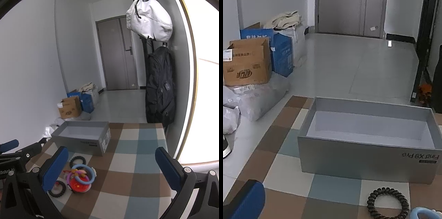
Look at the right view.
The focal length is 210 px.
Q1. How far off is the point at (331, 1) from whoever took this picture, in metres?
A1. 2.309 m

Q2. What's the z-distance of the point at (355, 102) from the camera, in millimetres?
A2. 315 mm

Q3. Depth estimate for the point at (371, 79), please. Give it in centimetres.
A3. 147.8 cm

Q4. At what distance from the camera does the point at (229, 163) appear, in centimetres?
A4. 81.5 cm

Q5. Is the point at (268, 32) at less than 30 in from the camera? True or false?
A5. false

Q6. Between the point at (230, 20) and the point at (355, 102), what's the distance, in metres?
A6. 1.148 m

